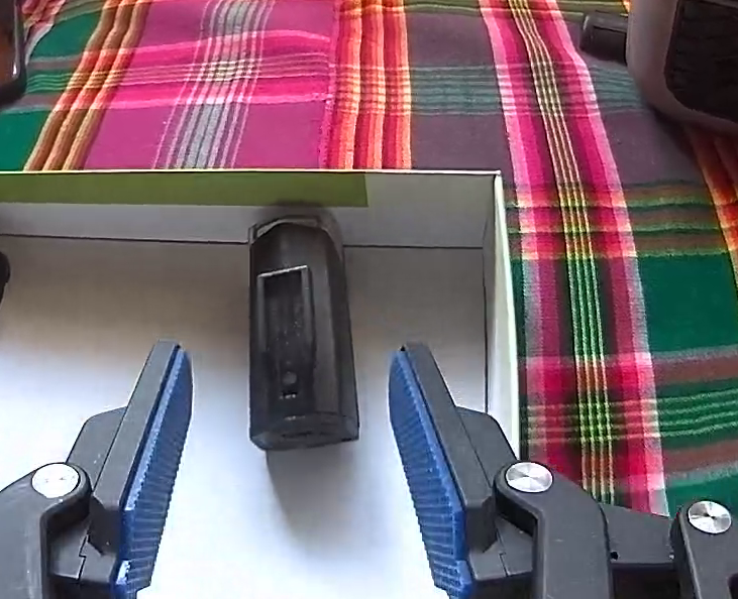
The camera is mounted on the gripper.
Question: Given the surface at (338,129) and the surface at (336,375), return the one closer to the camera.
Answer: surface at (336,375)

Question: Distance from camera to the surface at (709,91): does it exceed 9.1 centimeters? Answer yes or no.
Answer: Yes.

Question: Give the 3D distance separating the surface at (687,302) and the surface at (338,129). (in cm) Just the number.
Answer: 14

